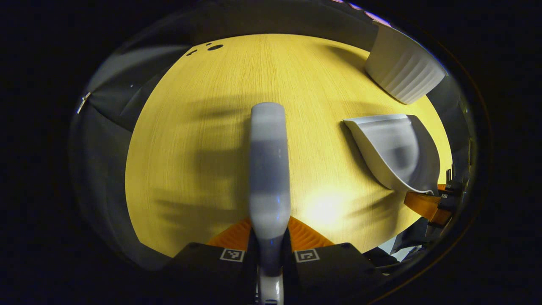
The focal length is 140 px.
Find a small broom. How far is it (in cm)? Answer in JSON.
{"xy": [268, 170], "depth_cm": 11.7}
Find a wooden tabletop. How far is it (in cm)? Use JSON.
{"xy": [203, 140], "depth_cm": 17.7}
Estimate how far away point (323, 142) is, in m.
0.18
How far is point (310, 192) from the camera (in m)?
0.16
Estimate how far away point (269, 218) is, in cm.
10.5
